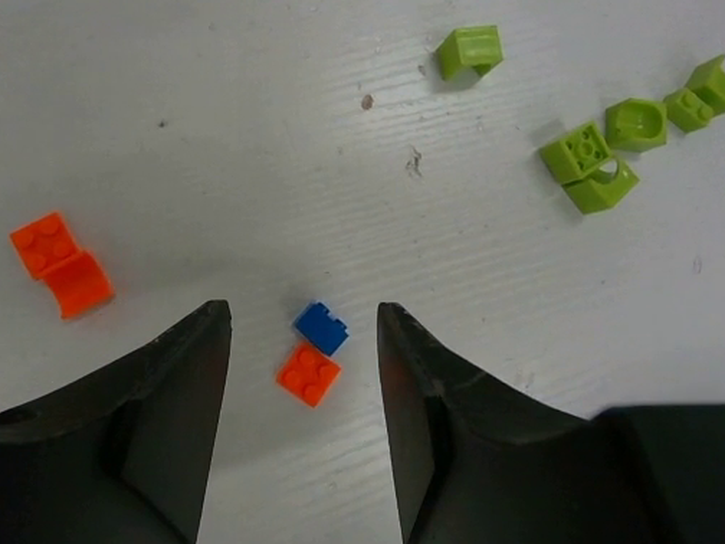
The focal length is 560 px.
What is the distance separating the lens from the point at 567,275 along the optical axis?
0.699ft

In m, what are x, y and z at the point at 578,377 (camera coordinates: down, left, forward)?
(0.039, -0.080, 0.212)

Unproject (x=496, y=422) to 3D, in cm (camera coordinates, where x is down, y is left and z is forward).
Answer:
(1.9, -1.7, 7.2)

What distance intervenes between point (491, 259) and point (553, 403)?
57 millimetres

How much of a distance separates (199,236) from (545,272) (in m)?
0.125

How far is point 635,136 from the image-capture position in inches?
8.35

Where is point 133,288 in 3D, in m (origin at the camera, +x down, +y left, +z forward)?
(0.005, 0.074, 0.177)

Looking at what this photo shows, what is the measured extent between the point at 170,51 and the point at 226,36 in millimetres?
20

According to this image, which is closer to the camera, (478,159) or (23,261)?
(23,261)

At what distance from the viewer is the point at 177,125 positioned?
0.182 m

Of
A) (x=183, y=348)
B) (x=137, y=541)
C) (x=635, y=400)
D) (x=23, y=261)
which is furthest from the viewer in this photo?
(x=635, y=400)

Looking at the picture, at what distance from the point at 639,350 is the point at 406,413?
0.150 metres

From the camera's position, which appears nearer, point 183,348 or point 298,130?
point 183,348

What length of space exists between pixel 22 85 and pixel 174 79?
0.156ft

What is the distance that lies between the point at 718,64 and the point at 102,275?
23.8 cm

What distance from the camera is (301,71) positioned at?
19.2cm

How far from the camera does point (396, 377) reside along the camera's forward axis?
0.117 metres

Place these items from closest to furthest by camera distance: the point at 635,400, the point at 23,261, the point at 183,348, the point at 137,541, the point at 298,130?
the point at 137,541
the point at 183,348
the point at 23,261
the point at 298,130
the point at 635,400

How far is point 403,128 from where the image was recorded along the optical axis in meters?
0.200

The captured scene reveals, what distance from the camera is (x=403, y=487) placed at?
0.109 metres

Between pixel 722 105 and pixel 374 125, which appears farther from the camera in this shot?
pixel 722 105

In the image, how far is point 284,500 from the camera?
18.6 centimetres

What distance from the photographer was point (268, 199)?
0.617 feet
